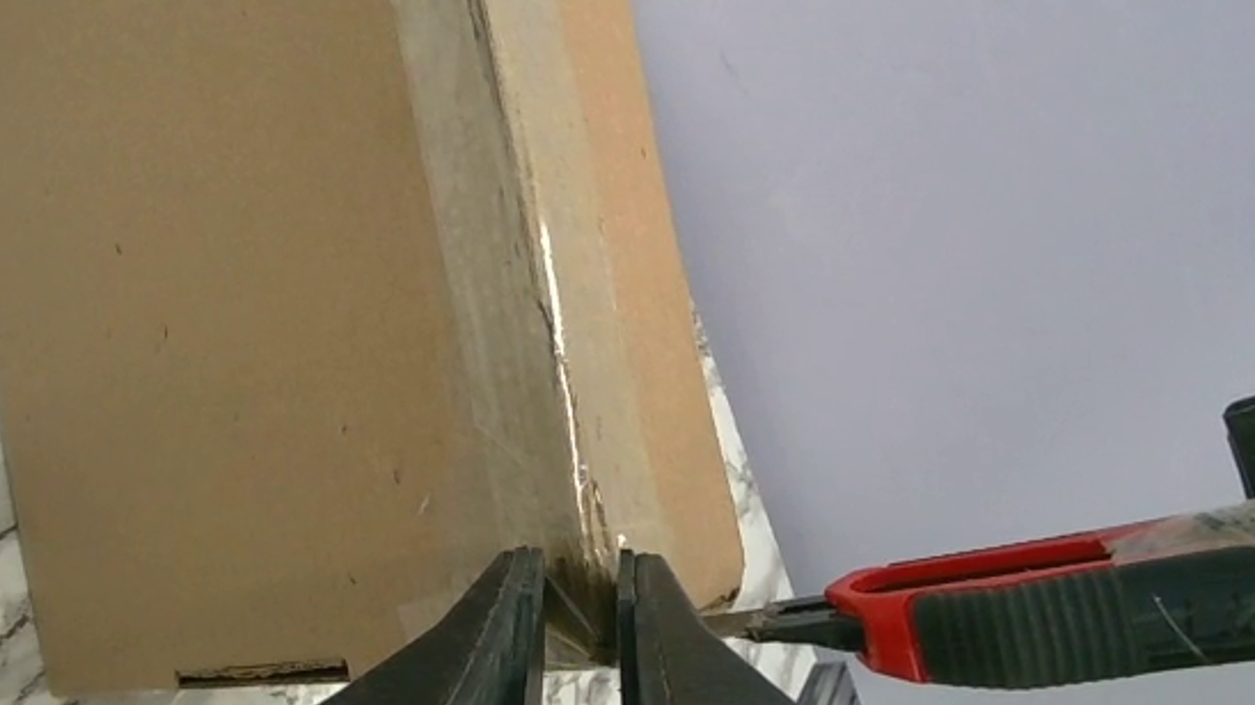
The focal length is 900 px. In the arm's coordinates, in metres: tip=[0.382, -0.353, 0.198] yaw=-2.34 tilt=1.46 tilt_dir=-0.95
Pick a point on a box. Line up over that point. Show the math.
Box: pixel (333, 287)
Going straight down, the gripper lands at: (583, 573)
Offset right in the picture ≈ -0.029 m
Offset up in the picture ≈ 0.057 m
Picture right, in the arm's axes = (cos(yaw), sin(yaw)) = (cos(-2.34), sin(-2.34)) = (-0.696, -0.718)
Picture up, in the arm's axes = (-sin(yaw), cos(yaw)) = (0.718, -0.696)
Move = offset right × picture right + offset up × picture up = -0.029 × (-0.696, -0.718) + 0.057 × (0.718, -0.696) = (0.061, -0.019) m
Target = tip + move = (0.382, -0.353) + (0.061, -0.019) = (0.443, -0.372) m
Distance to move = √(0.061² + (-0.019)²) = 0.064 m
Lined up to begin with (within 0.02 m)? 0.064 ≥ 0.02, so no
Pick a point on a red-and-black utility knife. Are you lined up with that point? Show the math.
Red-and-black utility knife: pixel (1198, 587)
Going straight down, the gripper lands at: (583, 573)
Offset right in the picture ≈ 0.026 m
Offset up in the picture ≈ -0.011 m
Picture right, in the arm's axes = (cos(yaw), sin(yaw)) = (cos(-2.34), sin(-2.34)) = (-0.696, -0.718)
Picture up, in the arm's axes = (-sin(yaw), cos(yaw)) = (0.718, -0.696)
Move = offset right × picture right + offset up × picture up = 0.026 × (-0.696, -0.718) + (-0.011) × (0.718, -0.696) = (-0.026, -0.011) m
Target = tip + move = (0.382, -0.353) + (-0.026, -0.011) = (0.356, -0.364) m
Distance to move = √((-0.026)² + (-0.011)²) = 0.028 m
Lined up (within 0.02 m)? 0.028 ≥ 0.02, so no
